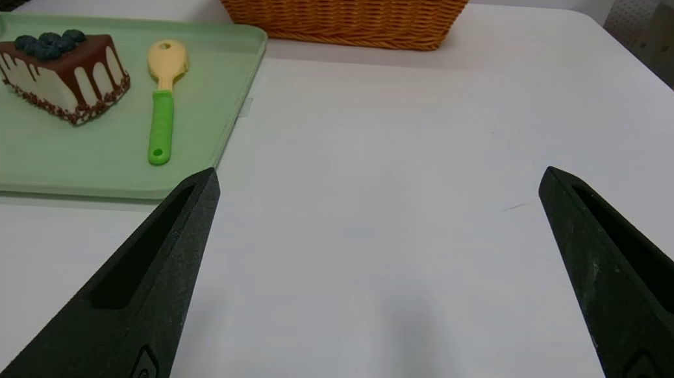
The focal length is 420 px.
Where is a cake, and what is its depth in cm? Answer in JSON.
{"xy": [62, 70], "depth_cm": 28.6}
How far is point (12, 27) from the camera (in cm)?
42.9
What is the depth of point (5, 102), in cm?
32.8
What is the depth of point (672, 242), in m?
0.248
